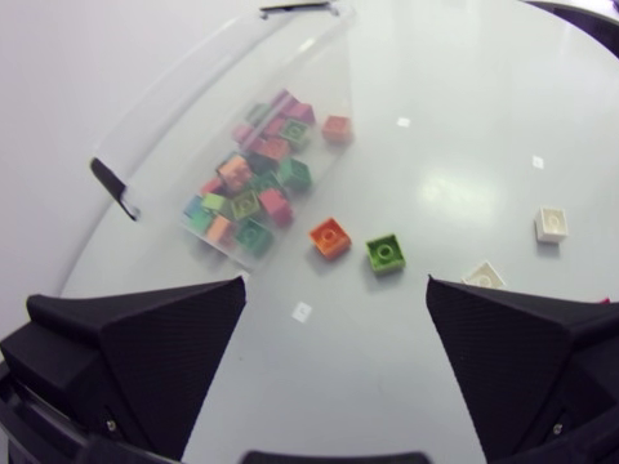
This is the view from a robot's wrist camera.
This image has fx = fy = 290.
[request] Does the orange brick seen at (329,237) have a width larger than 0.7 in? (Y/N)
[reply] Y.
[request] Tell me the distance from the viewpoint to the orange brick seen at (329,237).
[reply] Approximately 12.0 in.
